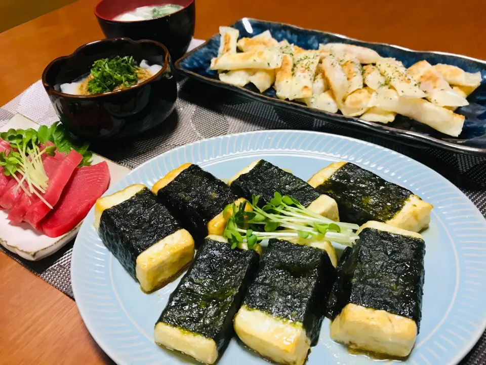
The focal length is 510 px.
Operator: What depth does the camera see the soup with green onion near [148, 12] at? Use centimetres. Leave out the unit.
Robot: 54.7
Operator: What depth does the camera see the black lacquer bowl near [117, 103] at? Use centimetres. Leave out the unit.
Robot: 40.0
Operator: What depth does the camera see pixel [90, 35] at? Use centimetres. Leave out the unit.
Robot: 63.2
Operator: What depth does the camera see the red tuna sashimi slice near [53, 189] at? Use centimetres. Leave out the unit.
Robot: 36.6
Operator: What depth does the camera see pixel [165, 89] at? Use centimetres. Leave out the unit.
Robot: 43.0
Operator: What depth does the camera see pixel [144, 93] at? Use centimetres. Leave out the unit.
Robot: 40.9
